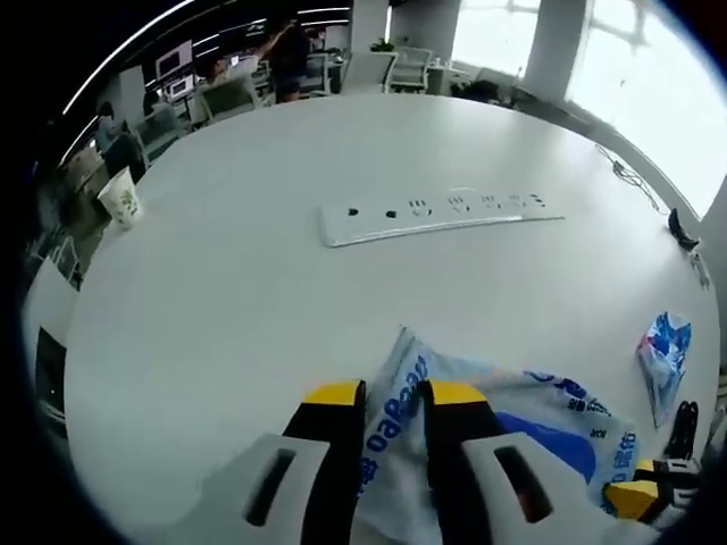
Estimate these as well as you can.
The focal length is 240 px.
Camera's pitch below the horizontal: 54°
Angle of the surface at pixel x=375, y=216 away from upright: 90°
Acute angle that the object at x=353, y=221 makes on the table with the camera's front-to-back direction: 79°
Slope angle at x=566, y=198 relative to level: 0°
